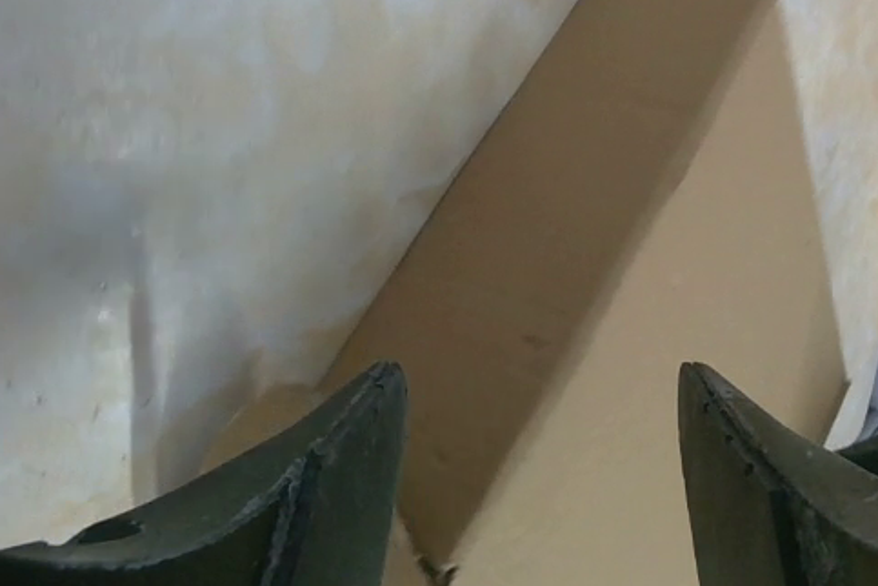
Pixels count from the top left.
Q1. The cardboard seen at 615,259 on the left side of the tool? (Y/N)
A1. N

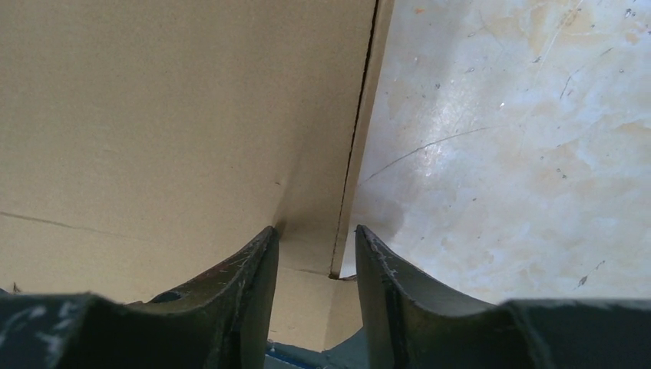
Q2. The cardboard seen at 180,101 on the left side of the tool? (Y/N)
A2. Y

